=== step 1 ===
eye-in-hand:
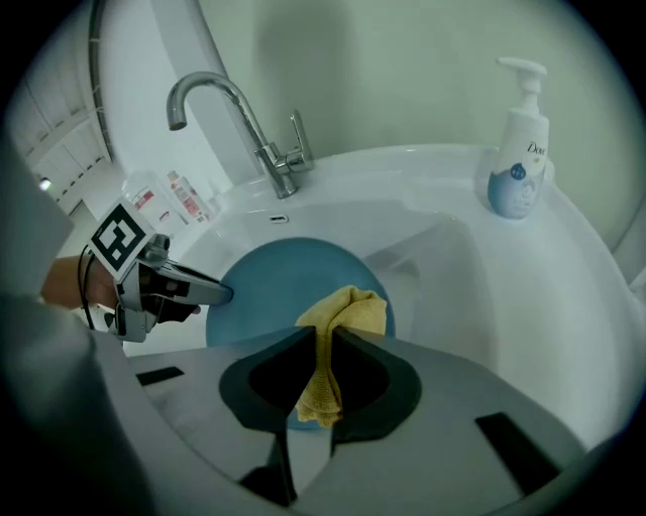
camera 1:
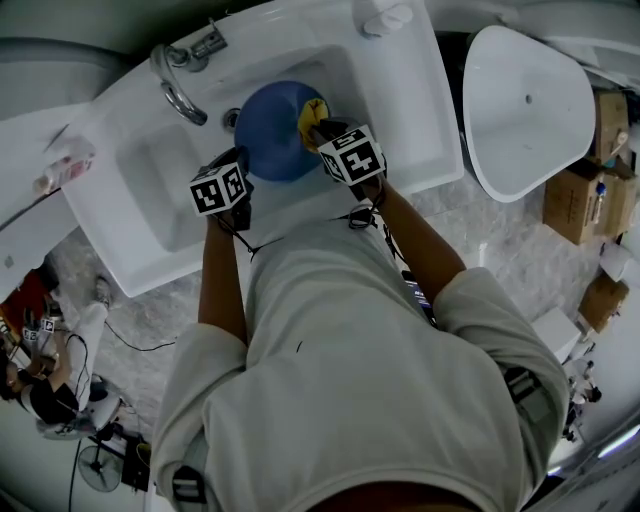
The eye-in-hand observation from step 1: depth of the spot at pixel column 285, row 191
The camera is 29.4 cm from the spot at pixel column 285, row 191.
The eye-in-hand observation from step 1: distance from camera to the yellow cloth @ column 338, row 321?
Estimated at 10.7 cm.
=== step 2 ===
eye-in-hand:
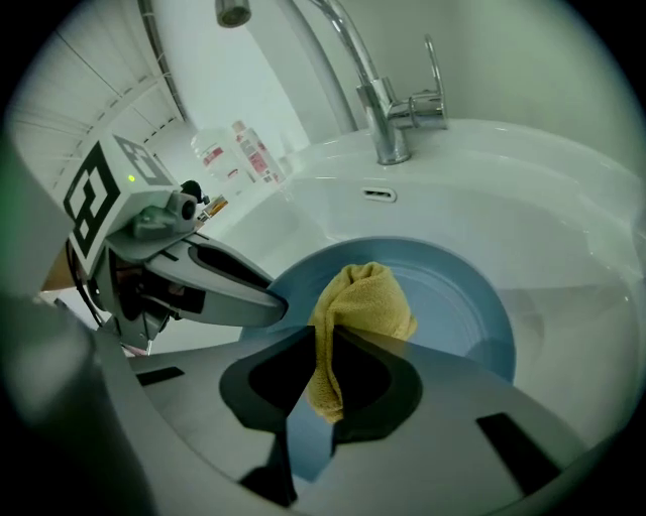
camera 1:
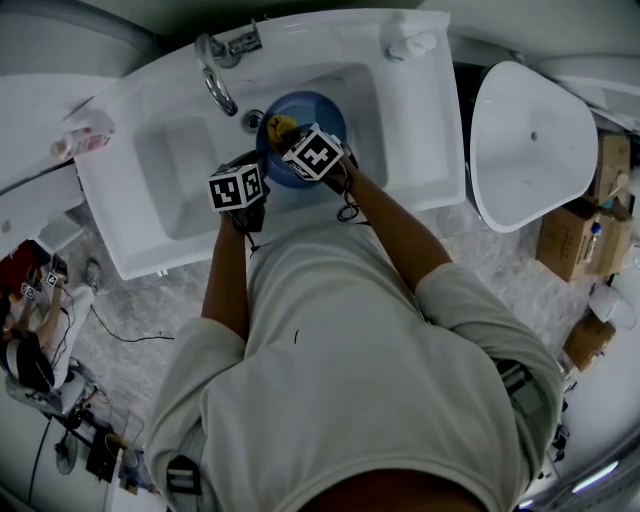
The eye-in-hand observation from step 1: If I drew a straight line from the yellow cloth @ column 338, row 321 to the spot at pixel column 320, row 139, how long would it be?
Just about 45.8 cm.
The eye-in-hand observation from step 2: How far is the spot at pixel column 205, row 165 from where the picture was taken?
I'd estimate 97.9 cm.
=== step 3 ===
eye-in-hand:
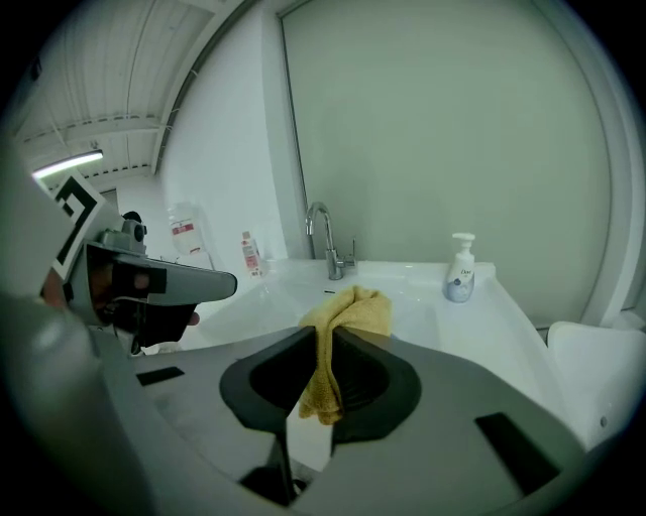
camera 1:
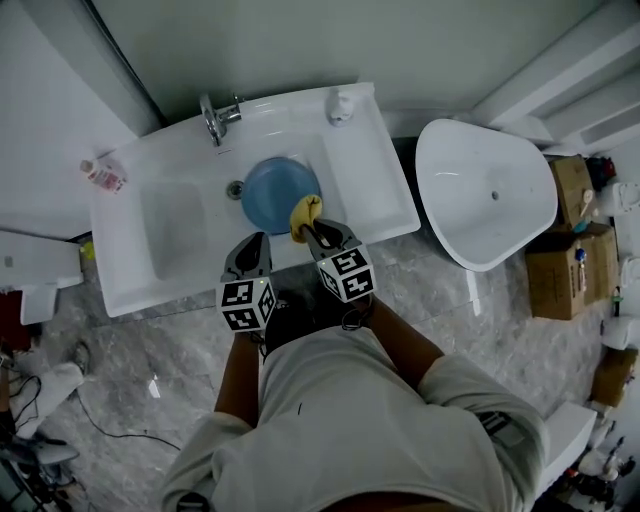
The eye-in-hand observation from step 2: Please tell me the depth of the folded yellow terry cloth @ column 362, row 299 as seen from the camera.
10.3 cm, roughly.
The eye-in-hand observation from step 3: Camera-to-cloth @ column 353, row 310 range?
Its depth is about 11.2 cm.
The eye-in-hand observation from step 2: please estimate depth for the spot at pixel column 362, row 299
Roughly 10.3 cm.
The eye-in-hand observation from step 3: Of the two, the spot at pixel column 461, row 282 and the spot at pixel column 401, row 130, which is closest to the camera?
Looks like the spot at pixel column 461, row 282.
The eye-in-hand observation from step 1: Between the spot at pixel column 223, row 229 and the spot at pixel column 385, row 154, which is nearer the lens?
The spot at pixel column 385, row 154 sits closer.
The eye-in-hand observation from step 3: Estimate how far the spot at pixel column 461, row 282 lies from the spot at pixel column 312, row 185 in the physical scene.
Best guess: 69.6 cm.
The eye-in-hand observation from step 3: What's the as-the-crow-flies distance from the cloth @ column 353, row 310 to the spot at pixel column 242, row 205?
The distance is about 86.9 cm.
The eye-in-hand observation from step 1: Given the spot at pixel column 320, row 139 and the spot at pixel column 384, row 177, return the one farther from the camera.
The spot at pixel column 320, row 139 is further away.
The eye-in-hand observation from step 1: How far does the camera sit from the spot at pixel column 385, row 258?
The spot at pixel column 385, row 258 sits about 23.6 cm away.
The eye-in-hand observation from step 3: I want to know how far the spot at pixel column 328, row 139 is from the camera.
I'd estimate 59.2 cm.
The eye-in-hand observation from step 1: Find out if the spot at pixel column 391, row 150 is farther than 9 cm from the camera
Yes
